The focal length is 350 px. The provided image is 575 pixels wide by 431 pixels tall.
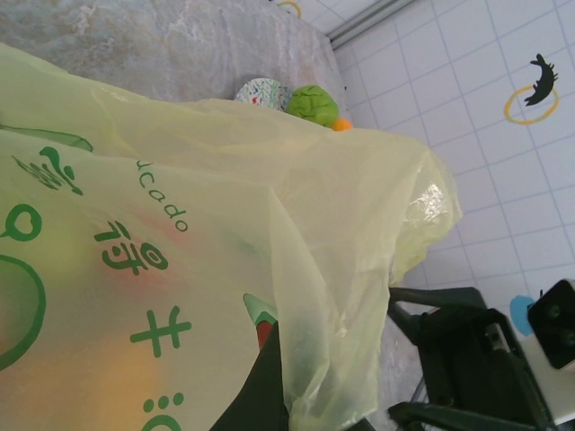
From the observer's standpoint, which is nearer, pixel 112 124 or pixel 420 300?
pixel 112 124

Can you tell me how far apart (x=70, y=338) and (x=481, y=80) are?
738 millimetres

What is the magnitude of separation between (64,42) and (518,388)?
1.309 ft

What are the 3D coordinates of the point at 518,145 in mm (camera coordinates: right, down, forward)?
(421, -131, 631)

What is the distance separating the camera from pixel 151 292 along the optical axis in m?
0.220

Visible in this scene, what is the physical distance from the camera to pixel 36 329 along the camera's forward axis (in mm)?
204

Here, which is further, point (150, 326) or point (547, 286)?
point (547, 286)

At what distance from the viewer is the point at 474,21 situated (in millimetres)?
642

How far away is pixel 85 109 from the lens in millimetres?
217

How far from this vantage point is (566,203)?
60.4cm

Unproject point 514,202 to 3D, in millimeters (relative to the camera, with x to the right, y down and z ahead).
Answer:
(422, -27, 645)

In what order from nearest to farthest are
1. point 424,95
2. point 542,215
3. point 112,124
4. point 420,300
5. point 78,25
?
point 112,124 < point 420,300 < point 78,25 < point 542,215 < point 424,95

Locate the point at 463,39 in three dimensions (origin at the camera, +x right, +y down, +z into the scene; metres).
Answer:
(0.333, -0.336, 0.656)

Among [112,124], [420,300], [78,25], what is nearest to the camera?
[112,124]

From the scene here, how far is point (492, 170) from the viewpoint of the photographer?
65.7 cm

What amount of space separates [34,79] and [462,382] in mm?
344

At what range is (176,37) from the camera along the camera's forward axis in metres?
0.373

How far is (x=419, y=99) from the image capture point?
712 mm

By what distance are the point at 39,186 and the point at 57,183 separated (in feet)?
0.044

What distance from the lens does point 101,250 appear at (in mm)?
221

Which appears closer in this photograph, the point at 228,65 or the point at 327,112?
the point at 228,65

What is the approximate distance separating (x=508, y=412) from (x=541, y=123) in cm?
58.2

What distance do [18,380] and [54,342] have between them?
2.3 centimetres
